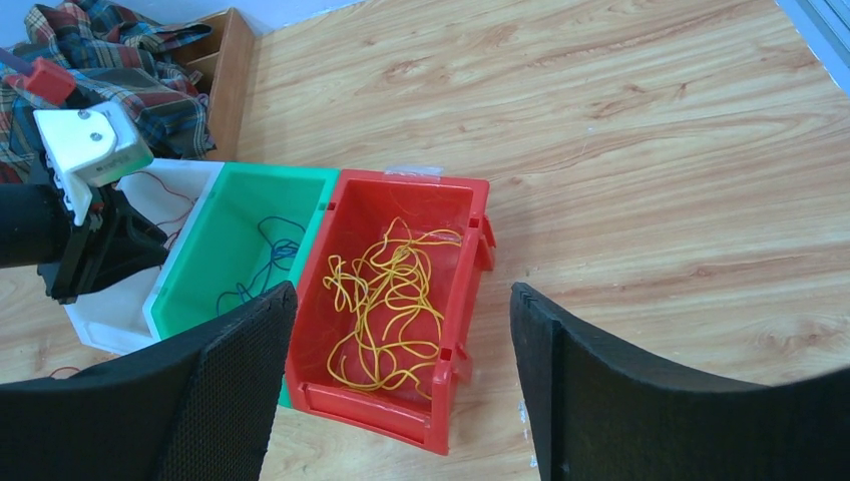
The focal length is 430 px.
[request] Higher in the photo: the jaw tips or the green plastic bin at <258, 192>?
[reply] The green plastic bin at <258, 192>.
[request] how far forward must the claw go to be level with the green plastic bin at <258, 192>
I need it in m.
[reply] ~0.204 metres.
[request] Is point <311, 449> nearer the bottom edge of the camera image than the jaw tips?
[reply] Yes.
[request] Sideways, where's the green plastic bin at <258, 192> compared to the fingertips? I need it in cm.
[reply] Left 14.4 centimetres.
